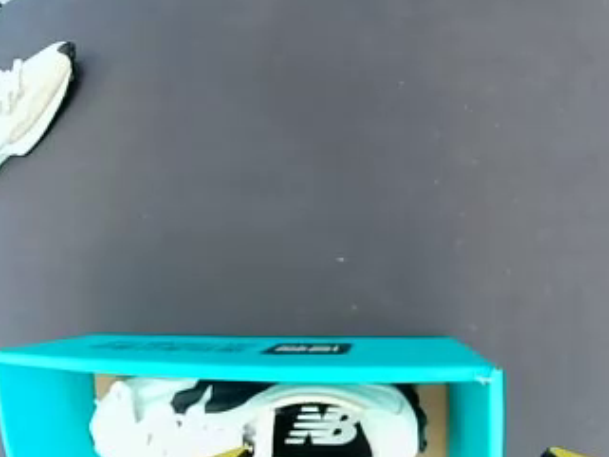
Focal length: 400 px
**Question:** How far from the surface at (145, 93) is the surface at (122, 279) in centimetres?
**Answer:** Approx. 20.1 centimeters

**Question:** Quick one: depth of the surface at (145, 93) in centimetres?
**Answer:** Approx. 41.3 centimeters

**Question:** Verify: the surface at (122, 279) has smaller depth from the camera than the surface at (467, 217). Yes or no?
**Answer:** No

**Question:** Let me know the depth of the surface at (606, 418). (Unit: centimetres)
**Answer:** Approx. 26.1 centimeters

